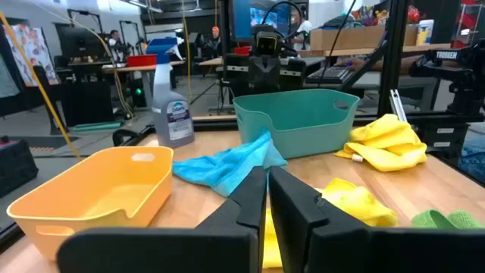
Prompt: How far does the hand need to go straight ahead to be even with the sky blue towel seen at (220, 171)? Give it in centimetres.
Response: approx. 32.0 centimetres

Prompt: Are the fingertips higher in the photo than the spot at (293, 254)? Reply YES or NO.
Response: YES

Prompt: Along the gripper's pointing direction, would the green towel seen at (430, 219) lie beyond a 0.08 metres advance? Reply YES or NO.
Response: YES

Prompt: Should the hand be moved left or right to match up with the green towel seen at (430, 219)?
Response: right

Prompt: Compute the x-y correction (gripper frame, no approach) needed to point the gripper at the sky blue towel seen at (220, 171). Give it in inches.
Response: 2.3 inches left, then 6.3 inches down

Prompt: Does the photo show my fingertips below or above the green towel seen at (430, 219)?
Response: above

